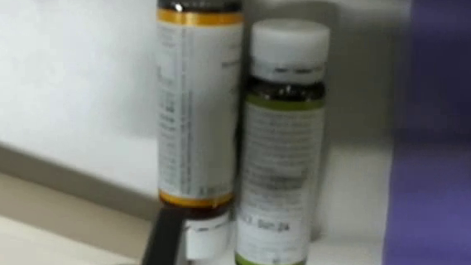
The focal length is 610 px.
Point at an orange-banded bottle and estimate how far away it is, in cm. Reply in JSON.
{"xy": [199, 13], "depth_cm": 15.8}
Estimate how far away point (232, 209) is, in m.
0.200
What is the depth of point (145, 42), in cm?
18.3
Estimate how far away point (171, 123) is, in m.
0.173
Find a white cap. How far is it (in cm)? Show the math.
Location: (288, 40)
Edges: (251, 49), (328, 52)
Size in the image = √((328 − 251)² + (52 − 49)²) = 77 px
Real size ≈ 2.1 cm
Depth = focal length × real size / size in the image = 610 × 2.1 / 77 = 16.6 cm
